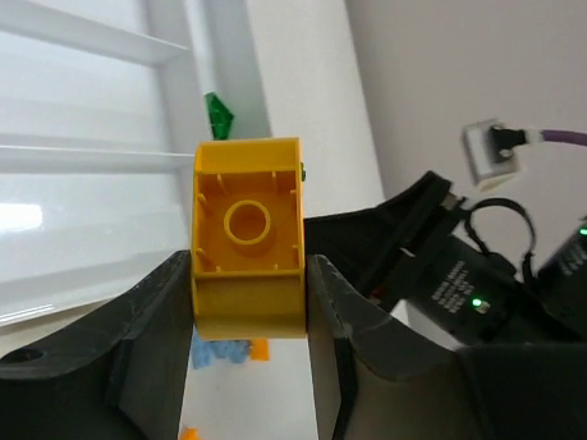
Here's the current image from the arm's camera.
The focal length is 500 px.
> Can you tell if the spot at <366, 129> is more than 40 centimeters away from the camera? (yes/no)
yes
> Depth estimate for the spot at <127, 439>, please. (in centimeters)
7.7 centimeters from the camera.
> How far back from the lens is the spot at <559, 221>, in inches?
27.2 inches or so.
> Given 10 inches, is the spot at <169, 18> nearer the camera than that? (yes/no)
no
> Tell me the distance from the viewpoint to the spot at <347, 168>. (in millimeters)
It's 661 millimeters away.
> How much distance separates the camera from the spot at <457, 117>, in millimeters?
I'd estimate 754 millimeters.
